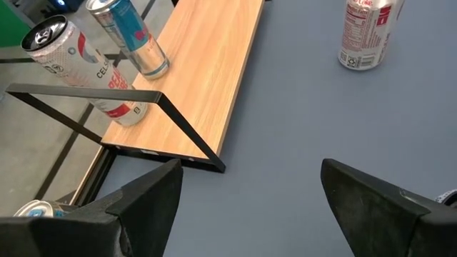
Query: Measure the sideways offset of the blue-tabbed can at (115, 13) from the jaws. (Unit: mm)
Result: My estimate is 161 millimeters left.
Query: How far away is the white can at (372, 14) from the hand's fingertips, in mm?
Result: It's 280 millimeters.
Query: tcp to the blue-tabbed can at (115, 13) along the approach axis, how far
(Unit: mm)
Result: 235 millimeters.
Query: The shelf board at (207, 35), left or right of the fingertips, and how much, in mm?
Result: Maybe 55 millimeters left.
Query: What up/down adjustment of the end effector, in its own frame, centers it on the blue-tabbed can at (115, 13), in mm?
Result: 97 millimeters up in the wrist view.
Query: gripper pushed 200 millimeters where it points... still short of the shelf board at (207, 35)?
Result: Yes.
Query: wrist view, how much up or down to line the jaws with the shelf board at (207, 35), in mm?
Result: Jog 76 millimeters up.
